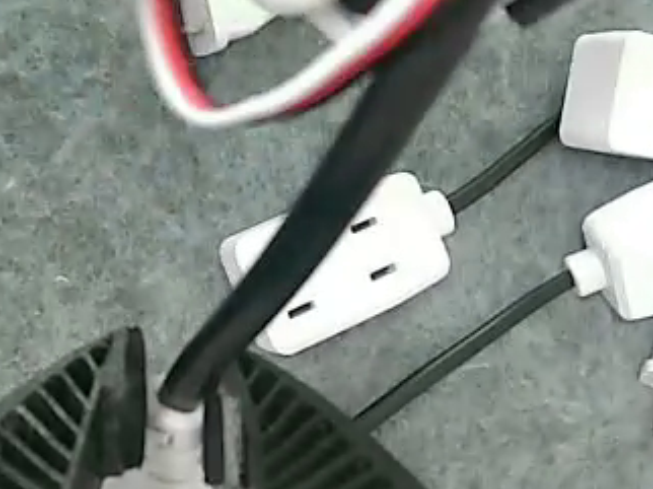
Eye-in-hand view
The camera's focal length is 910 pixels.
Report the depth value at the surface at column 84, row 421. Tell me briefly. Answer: From the lens, the surface at column 84, row 421 is about 11 cm away.
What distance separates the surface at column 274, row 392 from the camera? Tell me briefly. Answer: The camera is separated from the surface at column 274, row 392 by 12 cm.
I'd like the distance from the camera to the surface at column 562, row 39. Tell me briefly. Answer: The surface at column 562, row 39 appears at a camera distance of 26 cm.
